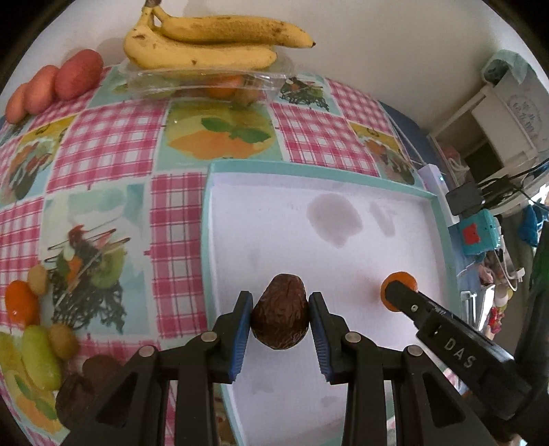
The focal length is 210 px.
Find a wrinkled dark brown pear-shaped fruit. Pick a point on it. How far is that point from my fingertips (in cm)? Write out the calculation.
Where the fingertips would meet: at (277, 296), depth ~ 13.1 cm
Wrinkled dark brown pear-shaped fruit: at (279, 323), depth ~ 9.9 cm
Forward = object depth - fingertip depth = 9.9 - 13.1 = -3.2 cm
Right of the fingertips ~ 0.1 cm
Down from the fingertips ~ 0.6 cm
Straight-line distance = sqrt(forward**2 + right**2 + down**2) = sqrt((-3.2)**2 + 0.1**2 + 0.6**2) = 3.3 cm
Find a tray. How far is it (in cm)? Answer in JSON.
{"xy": [340, 230], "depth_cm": 18.5}
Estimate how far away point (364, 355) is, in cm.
6.3
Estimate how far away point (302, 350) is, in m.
0.144
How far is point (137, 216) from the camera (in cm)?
13.3
